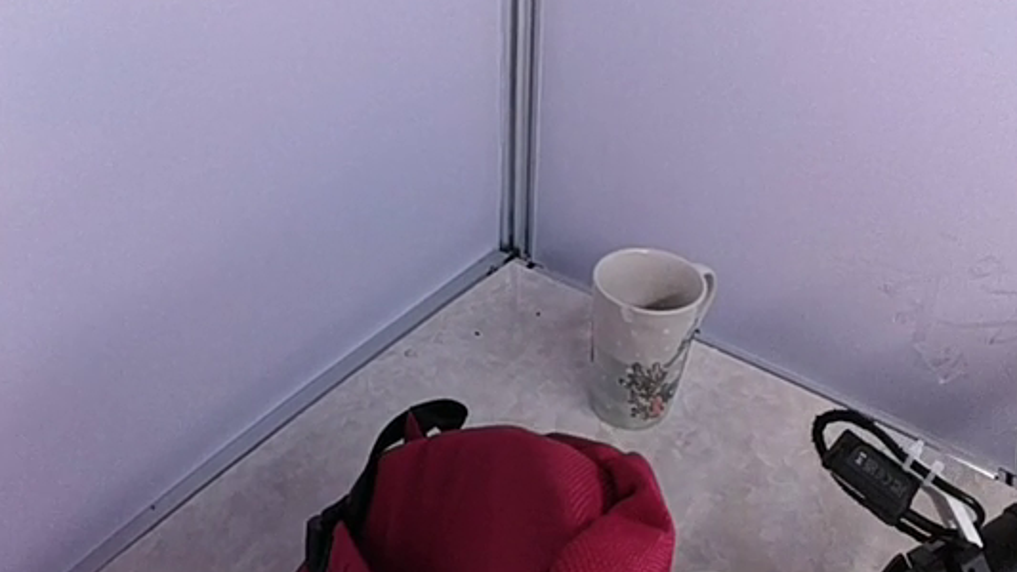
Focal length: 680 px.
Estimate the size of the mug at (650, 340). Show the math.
Physical size ≈ 15.4 cm
Edge pixels: (646, 425), (656, 250)
Size in the image = √((656 - 646)² + (425 - 250)²) = 175 px
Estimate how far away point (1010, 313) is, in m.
0.54
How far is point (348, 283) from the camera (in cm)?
64.8
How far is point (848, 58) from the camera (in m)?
0.52
